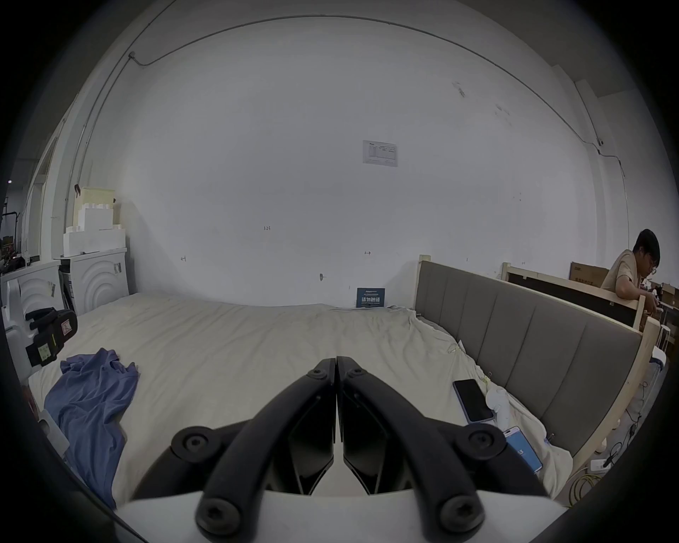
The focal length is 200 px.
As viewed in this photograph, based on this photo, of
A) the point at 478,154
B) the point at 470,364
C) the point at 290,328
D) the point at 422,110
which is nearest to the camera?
the point at 470,364

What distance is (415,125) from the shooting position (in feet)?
3.557

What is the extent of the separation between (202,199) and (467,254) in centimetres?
187.3

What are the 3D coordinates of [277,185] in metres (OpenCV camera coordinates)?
(-0.377, -0.525, 1.108)

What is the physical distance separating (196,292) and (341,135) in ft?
4.682

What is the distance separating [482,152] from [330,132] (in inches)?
46.36

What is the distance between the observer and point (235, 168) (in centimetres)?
106.4

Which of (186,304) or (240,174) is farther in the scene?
(240,174)

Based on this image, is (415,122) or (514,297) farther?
(415,122)

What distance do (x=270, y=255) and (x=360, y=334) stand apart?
714mm

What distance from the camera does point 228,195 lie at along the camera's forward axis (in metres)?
1.092

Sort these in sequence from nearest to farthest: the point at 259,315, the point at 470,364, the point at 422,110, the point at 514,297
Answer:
the point at 514,297 → the point at 470,364 → the point at 259,315 → the point at 422,110

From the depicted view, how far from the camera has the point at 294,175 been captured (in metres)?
1.106

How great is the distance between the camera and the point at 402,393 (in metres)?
0.474

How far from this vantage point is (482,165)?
1.149 metres

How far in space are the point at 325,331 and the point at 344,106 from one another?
137.3 centimetres

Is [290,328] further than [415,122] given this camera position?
No

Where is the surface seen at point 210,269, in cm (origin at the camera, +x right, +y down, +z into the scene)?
(-85.7, -1.7, 115.9)

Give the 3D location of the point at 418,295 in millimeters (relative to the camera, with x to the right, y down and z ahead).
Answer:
(462, 136, 1121)

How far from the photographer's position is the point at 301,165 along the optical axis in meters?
1.097

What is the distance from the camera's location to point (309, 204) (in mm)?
1143

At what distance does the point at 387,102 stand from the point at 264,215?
3.767ft

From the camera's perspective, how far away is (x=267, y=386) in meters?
0.481
